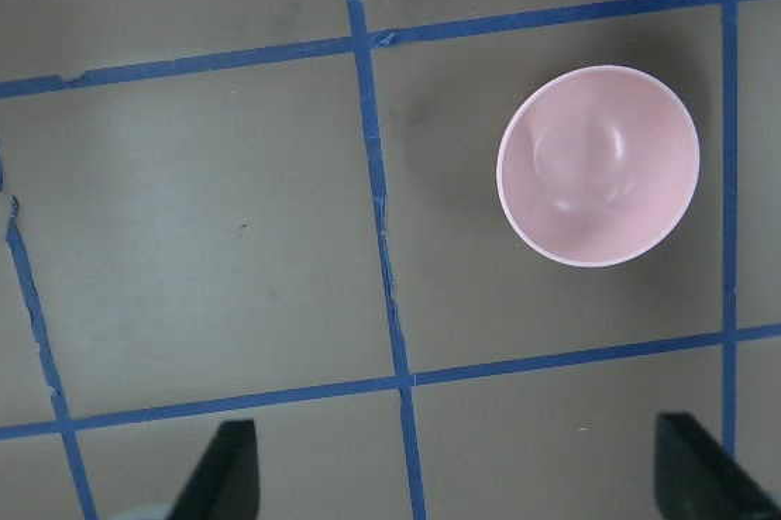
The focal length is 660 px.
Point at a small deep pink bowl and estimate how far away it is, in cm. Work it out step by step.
Position in the image: (599, 158)
Edge pixels: (597, 66), (597, 265)
Apparent span = 265 - 66 = 199 px
Actual span ~ 11.8 cm
Depth = focal length * actual span / apparent span = 660 * 11.8 / 199 = 39.1 cm
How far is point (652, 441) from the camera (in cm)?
48.8
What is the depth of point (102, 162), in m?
0.423
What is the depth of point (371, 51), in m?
0.414
